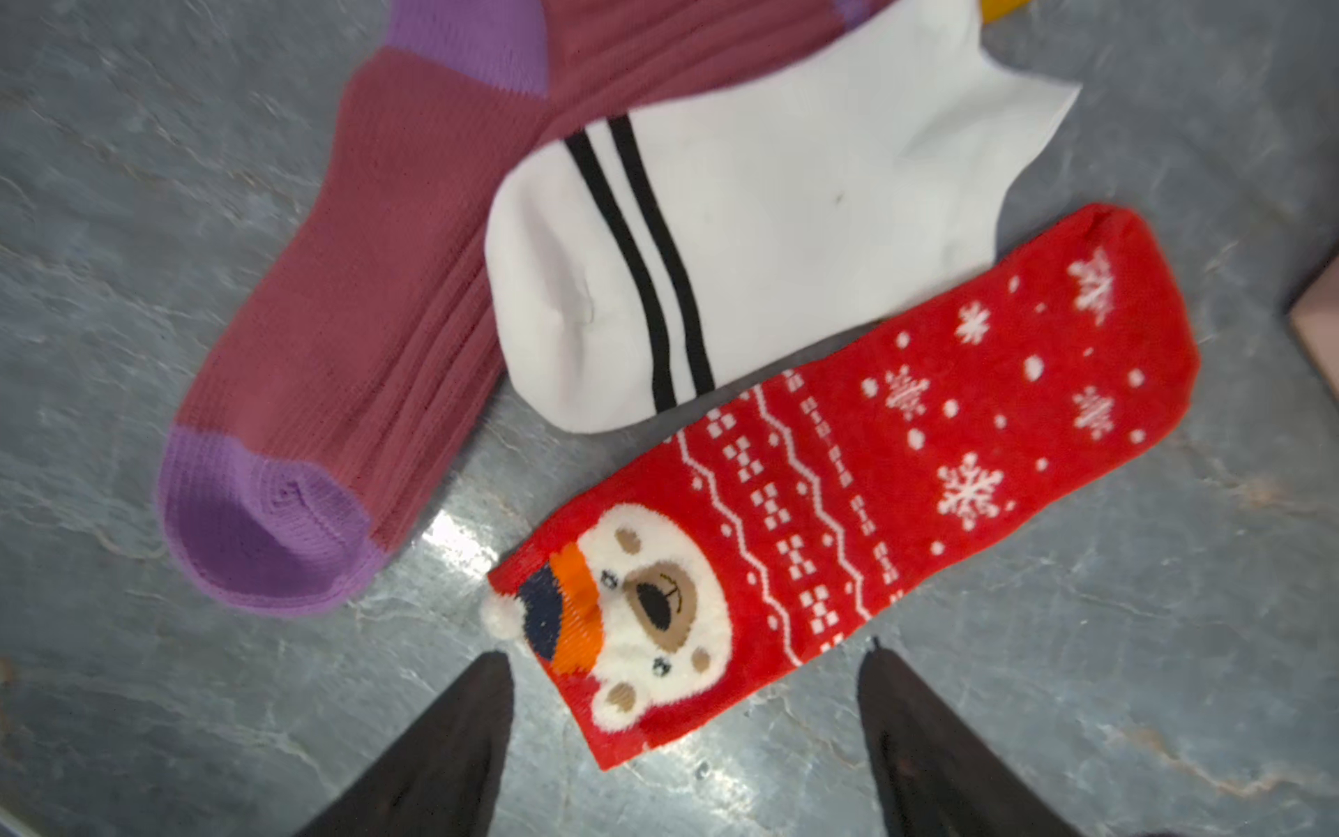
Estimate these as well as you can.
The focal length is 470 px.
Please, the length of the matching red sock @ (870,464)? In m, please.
Roughly 0.246m.
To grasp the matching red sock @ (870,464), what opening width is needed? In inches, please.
Roughly 3.2in.
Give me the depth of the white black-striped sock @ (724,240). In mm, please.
Roughly 149mm.
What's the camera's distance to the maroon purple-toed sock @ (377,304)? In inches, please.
Roughly 5.1in.
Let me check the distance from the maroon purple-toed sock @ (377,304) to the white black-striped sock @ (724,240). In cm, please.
Roughly 10.3cm.
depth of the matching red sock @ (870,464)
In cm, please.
Roughly 15.3cm.
